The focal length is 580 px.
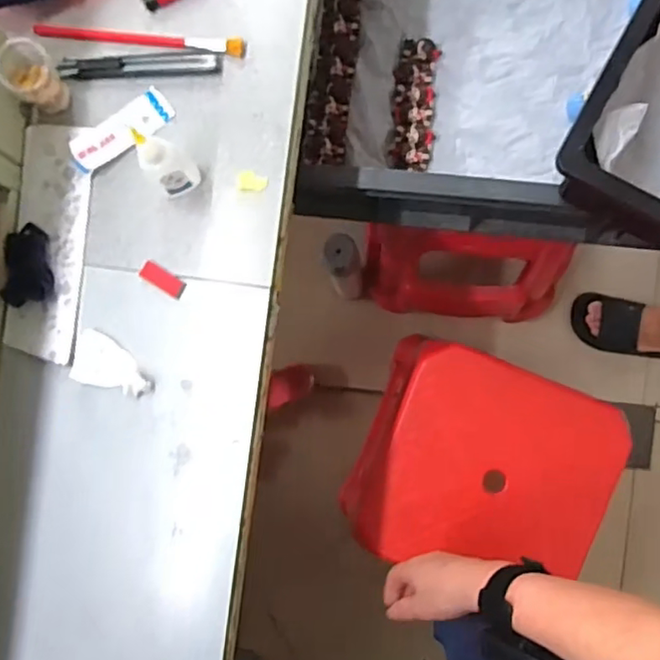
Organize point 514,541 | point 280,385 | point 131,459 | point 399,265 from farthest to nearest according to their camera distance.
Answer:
1. point 280,385
2. point 399,265
3. point 514,541
4. point 131,459

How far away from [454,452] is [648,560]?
697 millimetres

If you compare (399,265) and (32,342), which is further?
(399,265)

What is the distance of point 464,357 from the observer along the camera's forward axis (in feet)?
2.443

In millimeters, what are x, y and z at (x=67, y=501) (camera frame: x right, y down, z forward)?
(-205, 140, 468)

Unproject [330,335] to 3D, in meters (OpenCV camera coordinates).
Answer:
(0.008, 0.022, 1.239)

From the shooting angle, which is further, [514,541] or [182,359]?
[514,541]

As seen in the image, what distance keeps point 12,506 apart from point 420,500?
1.464 feet

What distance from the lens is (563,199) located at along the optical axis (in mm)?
571

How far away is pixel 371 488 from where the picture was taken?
0.726 m

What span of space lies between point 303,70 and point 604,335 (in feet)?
2.832

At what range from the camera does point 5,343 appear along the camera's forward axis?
0.485m

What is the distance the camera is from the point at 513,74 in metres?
0.728

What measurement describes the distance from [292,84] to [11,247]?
0.823 feet

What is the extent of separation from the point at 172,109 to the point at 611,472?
61.9 centimetres

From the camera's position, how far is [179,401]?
0.468m

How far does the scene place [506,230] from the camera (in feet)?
2.301

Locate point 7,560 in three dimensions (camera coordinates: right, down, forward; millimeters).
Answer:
(-256, 187, 469)

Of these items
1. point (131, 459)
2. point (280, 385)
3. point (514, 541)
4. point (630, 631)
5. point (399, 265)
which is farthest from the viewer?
point (280, 385)

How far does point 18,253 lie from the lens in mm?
493

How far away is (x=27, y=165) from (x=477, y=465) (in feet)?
1.832

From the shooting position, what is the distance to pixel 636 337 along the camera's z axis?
1108mm
